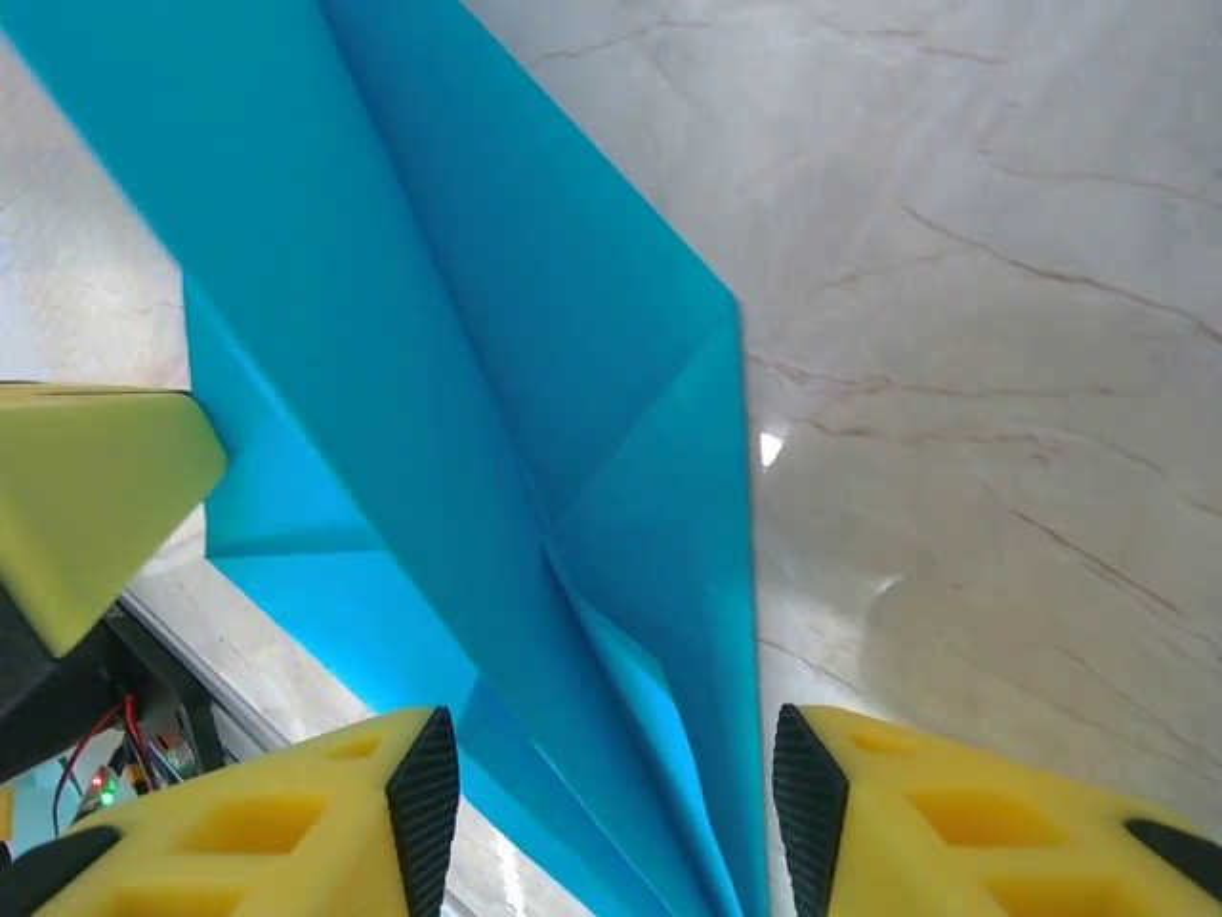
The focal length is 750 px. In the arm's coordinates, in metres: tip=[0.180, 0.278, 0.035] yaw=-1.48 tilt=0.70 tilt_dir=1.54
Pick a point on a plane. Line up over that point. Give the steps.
Plane: pixel (478, 383)
Spot straight below the gripper: (721, 650)
Offset right in the image ≈ -0.042 m
Offset up in the image ≈ 0.035 m
Image right, in the arm's axes = (cos(yaw), sin(yaw)) = (cos(-1.48), sin(-1.48)) = (0.091, -0.996)
Image up, in the arm's axes = (-sin(yaw), cos(yaw)) = (0.996, 0.091)
Move = offset right · image right + offset up · image up = -0.042 · (0.091, -0.996) + 0.035 · (0.996, 0.091) = (0.031, 0.045) m
New position = tip + move = (0.180, 0.278) + (0.031, 0.045) = (0.211, 0.323) m
Distance to move = √(0.031² + 0.045²) = 0.055 m
Lined up already (within 0.02 m)? 0.055 ≥ 0.02, so no
